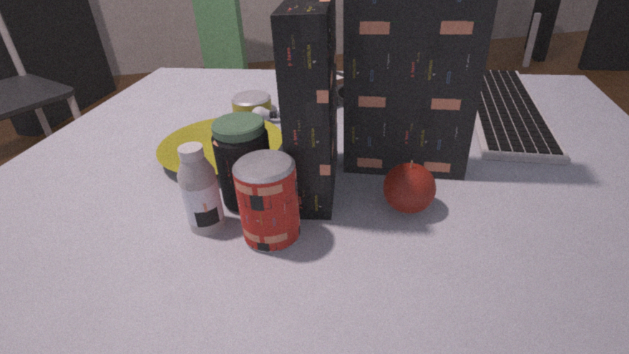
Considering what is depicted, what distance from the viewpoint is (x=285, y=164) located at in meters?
0.465

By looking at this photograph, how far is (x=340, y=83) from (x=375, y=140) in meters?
0.293

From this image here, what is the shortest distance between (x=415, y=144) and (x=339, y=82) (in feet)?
1.034

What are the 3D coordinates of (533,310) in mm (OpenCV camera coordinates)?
(225, 136, 414)

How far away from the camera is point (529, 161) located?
651mm

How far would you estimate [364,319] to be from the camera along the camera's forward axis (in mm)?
413

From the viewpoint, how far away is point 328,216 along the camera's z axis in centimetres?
54.7

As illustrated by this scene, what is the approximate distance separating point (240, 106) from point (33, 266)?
465mm

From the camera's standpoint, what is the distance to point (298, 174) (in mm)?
514

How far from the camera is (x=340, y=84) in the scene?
86.3cm

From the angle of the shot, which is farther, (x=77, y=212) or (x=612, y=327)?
(x=77, y=212)

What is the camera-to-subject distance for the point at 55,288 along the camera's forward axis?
1.529 ft

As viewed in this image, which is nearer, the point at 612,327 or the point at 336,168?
the point at 612,327

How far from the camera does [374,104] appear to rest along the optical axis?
579mm

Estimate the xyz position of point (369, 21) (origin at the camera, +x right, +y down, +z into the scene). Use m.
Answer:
(0.071, -0.200, 0.521)

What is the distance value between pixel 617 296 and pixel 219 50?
2517mm

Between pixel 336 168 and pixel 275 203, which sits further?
pixel 336 168
